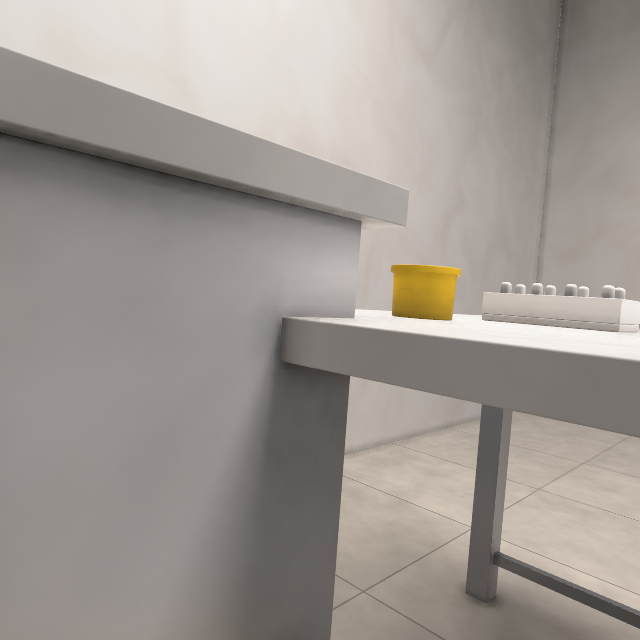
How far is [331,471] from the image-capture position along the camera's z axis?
51.1 cm

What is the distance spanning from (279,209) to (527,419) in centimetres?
359.3

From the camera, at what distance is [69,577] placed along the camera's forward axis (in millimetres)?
332

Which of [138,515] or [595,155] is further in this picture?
[595,155]

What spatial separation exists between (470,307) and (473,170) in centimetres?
86.1

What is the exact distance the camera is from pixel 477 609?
128.8 cm

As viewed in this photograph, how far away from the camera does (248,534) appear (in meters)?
0.440

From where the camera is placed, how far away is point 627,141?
3.559 meters

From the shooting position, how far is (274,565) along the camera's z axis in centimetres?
46.5

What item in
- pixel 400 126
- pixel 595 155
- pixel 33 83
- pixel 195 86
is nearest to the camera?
pixel 33 83

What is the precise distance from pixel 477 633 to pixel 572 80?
156.87 inches

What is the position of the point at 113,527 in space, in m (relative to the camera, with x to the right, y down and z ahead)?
(-0.144, 0.145, 0.351)

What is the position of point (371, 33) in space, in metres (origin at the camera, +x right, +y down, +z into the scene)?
(0.242, -1.344, 2.359)

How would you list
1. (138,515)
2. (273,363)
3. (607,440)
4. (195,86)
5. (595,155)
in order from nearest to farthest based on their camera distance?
(138,515) → (273,363) → (195,86) → (607,440) → (595,155)

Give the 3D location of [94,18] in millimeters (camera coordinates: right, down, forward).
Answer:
(-666, -891, 1486)

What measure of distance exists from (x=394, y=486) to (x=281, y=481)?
5.789ft

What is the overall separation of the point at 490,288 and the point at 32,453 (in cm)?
341.9

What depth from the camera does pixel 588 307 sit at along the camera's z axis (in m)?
0.709

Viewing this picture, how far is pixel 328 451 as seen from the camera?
505mm

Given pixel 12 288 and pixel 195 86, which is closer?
pixel 12 288

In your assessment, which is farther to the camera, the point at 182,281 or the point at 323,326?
the point at 323,326

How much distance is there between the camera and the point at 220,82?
5.927ft

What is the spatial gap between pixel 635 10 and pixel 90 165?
4.502 meters
